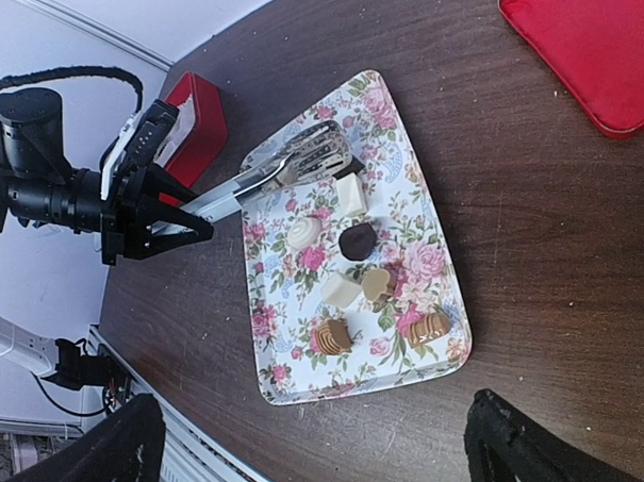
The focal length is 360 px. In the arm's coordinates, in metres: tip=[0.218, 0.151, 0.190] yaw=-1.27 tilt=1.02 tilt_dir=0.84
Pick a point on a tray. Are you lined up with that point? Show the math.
Tray: at (283, 334)
Spot straight below the gripper: (480, 378)
Gap right in the picture ≈ -0.187 m
Gap up in the picture ≈ 0.052 m
Picture right, in the arm's axes = (cos(yaw), sin(yaw)) = (cos(-1.27), sin(-1.27)) = (0.296, -0.955)
Picture up, in the arm's axes = (-sin(yaw), cos(yaw)) = (0.955, 0.296)
Move = gap right × picture right + gap up × picture up = -0.187 × (0.296, -0.955) + 0.052 × (0.955, 0.296) = (-0.006, 0.194) m
New position = tip + move = (0.218, 0.151) + (-0.006, 0.194) = (0.212, 0.345) m
Length of the move = √((-0.006)² + 0.194²) = 0.194 m
Lined up (within 0.02 m)? 0.194 ≥ 0.02, so no
